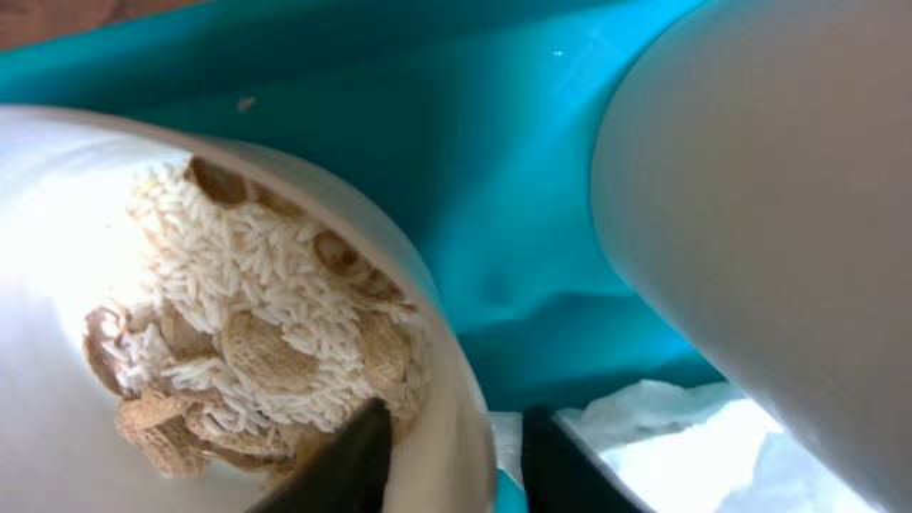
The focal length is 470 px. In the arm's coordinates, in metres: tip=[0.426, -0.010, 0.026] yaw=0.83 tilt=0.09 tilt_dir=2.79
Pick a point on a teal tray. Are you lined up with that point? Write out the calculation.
Teal tray: pixel (438, 97)
Going straight down, the gripper lands at: (454, 391)
Gap right in the image ≈ -0.005 m
Gap up in the image ≈ 0.062 m
Image right, in the arm's axes = (cos(yaw), sin(yaw)) = (cos(0.83), sin(0.83)) = (0.675, 0.738)
Image up, in the arm's axes = (-sin(yaw), cos(yaw)) = (-0.738, 0.675)
Move = gap right * image right + gap up * image up = -0.005 * (0.675, 0.738) + 0.062 * (-0.738, 0.675) = (-0.049, 0.038) m
Target = tip + move = (0.426, -0.010) + (-0.049, 0.038) = (0.377, 0.028) m
Distance to move = sqrt((-0.049)^2 + 0.038^2) = 0.062 m
Lined up (within 0.02 m)? 0.062 >= 0.02, so no
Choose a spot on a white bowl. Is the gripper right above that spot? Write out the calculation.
White bowl: pixel (71, 468)
Going straight down, the gripper lands at: (454, 391)
Gap right in the image ≈ -0.091 m
Gap up in the image ≈ -0.021 m
Image right, in the arm's axes = (cos(yaw), sin(yaw)) = (cos(0.83), sin(0.83)) = (0.675, 0.738)
Image up, in the arm's axes = (-sin(yaw), cos(yaw)) = (-0.738, 0.675)
Move = gap right * image right + gap up * image up = -0.091 * (0.675, 0.738) + (-0.021) * (-0.738, 0.675) = (-0.046, -0.081) m
Target = tip + move = (0.426, -0.010) + (-0.046, -0.081) = (0.380, -0.091) m
Distance to move = sqrt((-0.046)^2 + (-0.081)^2) = 0.093 m
Lined up (within 0.02 m)? 0.093 >= 0.02, so no
